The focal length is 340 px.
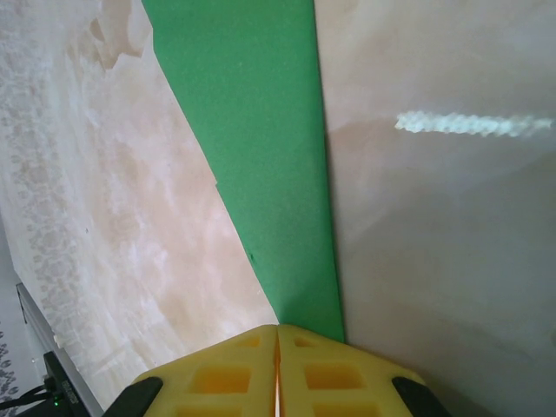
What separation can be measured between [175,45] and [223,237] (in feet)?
0.19

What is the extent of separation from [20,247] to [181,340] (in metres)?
0.41

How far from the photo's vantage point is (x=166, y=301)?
0.477 feet

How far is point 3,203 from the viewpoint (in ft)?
1.52

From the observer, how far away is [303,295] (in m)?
0.08

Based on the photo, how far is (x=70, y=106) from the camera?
0.593 feet

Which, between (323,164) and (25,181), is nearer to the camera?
(323,164)

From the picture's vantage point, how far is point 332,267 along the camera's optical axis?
76 mm

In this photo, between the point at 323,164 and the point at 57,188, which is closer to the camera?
the point at 323,164

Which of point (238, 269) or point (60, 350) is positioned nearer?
point (238, 269)

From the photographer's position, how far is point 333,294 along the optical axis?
7.7cm

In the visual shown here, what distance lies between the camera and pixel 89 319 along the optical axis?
0.25 meters

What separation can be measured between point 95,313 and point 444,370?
23.7cm

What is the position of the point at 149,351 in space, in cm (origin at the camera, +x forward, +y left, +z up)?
(17.4, 6.6, -7.1)

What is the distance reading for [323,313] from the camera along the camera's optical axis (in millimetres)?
80

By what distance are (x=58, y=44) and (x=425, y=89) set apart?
19.2cm

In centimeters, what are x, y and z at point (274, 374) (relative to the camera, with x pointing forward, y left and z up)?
(6.6, 0.1, -3.2)

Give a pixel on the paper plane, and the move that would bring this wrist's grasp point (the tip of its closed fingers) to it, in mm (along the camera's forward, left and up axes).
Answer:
(261, 130), offset (-13, 5, 54)

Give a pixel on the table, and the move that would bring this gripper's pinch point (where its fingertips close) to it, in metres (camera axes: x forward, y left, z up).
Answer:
[434,261], offset (-0.034, -0.027, 0.027)
